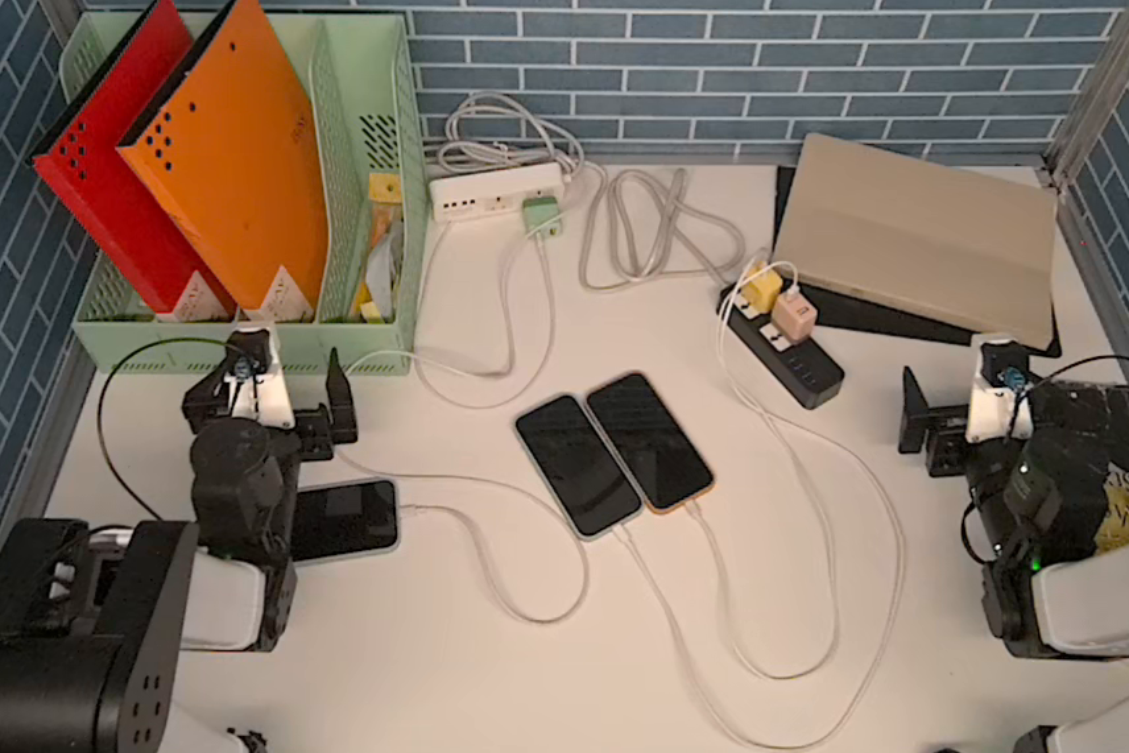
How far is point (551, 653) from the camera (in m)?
0.86
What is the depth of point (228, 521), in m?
0.70
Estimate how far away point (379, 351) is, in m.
0.99
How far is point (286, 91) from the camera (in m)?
1.00
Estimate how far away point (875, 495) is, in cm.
95.1
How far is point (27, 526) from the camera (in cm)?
51.3
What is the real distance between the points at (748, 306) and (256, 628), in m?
0.60
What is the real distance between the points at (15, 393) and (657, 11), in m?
0.80
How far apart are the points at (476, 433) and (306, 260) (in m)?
0.26
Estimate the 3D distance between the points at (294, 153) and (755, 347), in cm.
53.3
